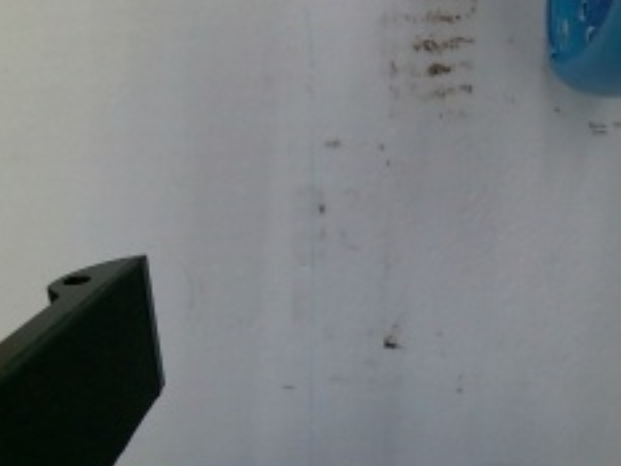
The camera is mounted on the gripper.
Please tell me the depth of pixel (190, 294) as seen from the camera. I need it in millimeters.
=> 303 millimeters
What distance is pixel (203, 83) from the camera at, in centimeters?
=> 29.1 centimeters
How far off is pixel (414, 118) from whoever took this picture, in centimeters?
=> 27.6 centimeters
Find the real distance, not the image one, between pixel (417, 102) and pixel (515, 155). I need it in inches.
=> 2.1 inches
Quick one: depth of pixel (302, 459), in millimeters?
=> 302 millimeters
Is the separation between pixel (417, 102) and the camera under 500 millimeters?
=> yes
